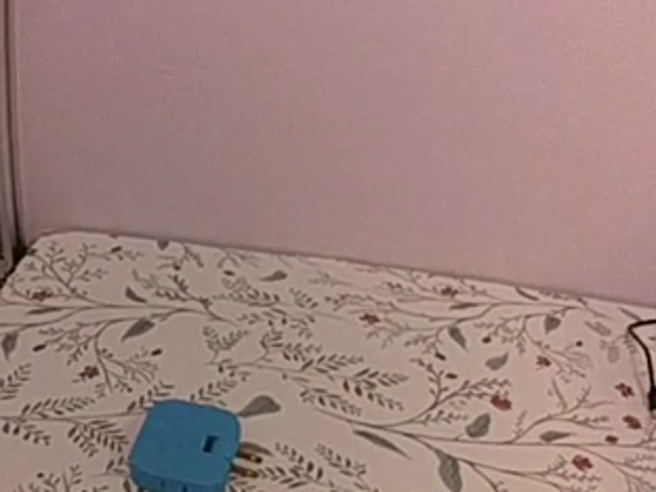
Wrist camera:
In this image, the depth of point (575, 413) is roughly 49.5cm.
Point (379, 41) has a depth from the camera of 55.4cm.
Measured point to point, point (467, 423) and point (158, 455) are 20.9cm apart.
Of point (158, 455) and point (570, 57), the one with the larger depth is point (570, 57).
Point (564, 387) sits 52.1cm from the camera.
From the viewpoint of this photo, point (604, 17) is 53.8cm away.
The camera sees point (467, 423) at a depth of 46.9cm.
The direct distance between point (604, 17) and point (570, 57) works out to 4.4cm.
